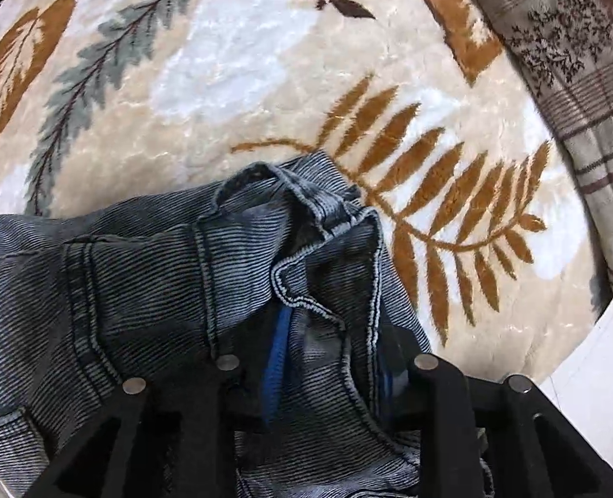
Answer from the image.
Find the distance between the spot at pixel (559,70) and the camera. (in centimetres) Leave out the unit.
13.8
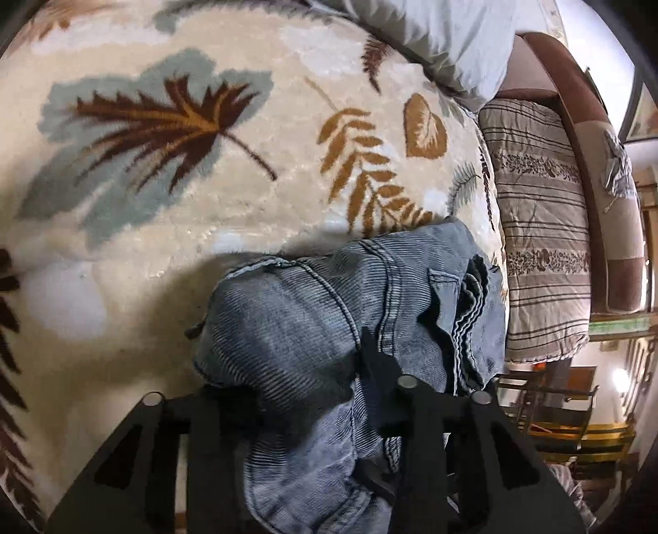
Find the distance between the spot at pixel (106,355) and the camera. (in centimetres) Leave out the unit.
7.9
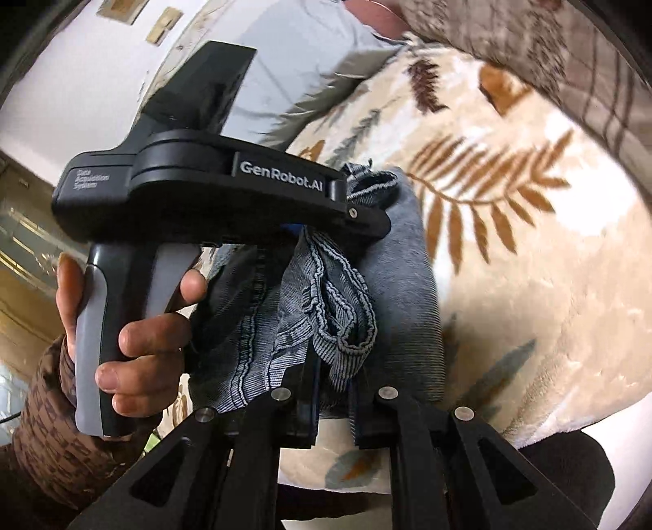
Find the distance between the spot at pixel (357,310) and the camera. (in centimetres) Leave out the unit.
11.3
